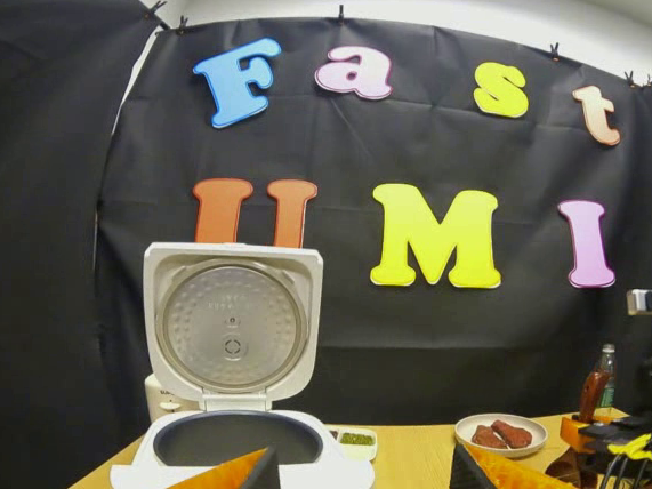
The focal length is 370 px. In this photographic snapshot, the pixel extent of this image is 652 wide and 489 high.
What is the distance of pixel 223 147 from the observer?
0.95 metres

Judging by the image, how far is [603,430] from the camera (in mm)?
224

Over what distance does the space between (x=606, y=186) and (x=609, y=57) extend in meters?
0.82

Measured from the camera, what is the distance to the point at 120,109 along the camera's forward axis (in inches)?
37.07

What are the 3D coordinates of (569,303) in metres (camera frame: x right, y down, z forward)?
(0.682, 0.170, 0.849)

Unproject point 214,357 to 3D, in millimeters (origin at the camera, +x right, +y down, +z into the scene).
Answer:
(-150, 161, 440)

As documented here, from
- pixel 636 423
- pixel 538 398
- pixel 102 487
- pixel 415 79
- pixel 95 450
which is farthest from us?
pixel 415 79

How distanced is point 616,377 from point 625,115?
1.10 m

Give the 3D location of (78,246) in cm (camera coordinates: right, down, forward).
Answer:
(-63.9, -2.1, 78.1)

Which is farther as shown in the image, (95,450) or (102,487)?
(95,450)

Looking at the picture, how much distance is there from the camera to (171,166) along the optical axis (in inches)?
36.58

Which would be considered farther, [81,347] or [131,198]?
[131,198]

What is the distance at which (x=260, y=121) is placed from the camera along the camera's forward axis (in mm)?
974

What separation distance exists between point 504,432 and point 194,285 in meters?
0.67

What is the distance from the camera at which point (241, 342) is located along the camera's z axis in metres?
0.45

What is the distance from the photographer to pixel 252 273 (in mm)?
448

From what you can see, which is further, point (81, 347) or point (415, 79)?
point (415, 79)

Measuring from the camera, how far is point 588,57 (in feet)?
3.36

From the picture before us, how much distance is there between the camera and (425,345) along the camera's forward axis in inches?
33.51

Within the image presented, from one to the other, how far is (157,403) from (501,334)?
82.4 centimetres

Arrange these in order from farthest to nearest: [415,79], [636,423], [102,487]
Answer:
1. [415,79]
2. [102,487]
3. [636,423]

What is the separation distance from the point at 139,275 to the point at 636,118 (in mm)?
1801

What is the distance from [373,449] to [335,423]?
259 mm
